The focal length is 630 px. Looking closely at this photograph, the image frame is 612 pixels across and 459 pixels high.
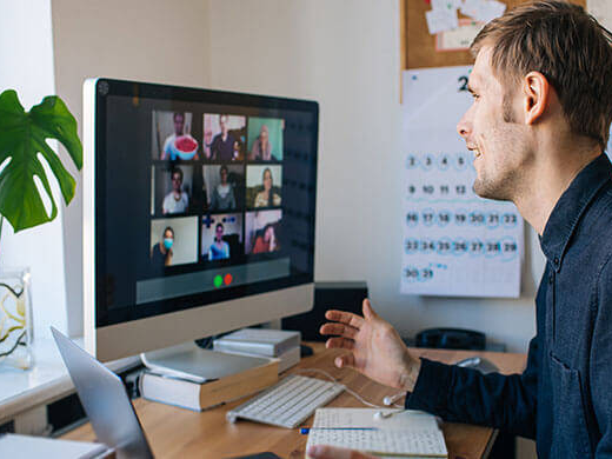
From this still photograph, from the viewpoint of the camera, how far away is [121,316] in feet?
3.97

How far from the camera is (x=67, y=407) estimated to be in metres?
1.56

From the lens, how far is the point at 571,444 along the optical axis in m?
0.92

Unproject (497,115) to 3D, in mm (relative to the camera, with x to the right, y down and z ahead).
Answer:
(331, -197, 1069)

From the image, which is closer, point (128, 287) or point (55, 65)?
point (128, 287)

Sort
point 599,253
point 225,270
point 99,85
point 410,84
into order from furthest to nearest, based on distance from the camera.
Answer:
1. point 410,84
2. point 225,270
3. point 99,85
4. point 599,253

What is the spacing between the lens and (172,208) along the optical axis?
50.8 inches

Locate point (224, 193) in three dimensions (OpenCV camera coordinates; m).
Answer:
(-0.18, -0.08, 1.39)

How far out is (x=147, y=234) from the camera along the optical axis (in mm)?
1251

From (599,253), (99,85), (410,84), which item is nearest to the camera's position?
(599,253)

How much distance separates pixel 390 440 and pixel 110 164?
715mm

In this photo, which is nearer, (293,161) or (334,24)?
(293,161)

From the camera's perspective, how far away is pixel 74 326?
1.63 m

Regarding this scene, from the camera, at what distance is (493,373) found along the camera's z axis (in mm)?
1311

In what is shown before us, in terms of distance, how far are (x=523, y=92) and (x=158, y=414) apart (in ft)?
3.05

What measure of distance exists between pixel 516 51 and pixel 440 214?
3.16 ft

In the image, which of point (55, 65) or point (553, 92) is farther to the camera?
point (55, 65)

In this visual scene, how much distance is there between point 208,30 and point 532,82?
1454 mm

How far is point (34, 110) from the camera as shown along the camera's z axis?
1.25 m

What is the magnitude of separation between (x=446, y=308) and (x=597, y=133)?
3.54 feet

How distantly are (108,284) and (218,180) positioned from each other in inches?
13.0

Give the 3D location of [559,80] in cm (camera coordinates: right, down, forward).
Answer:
(41, -24, 100)

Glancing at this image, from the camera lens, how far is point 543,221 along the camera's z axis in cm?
108
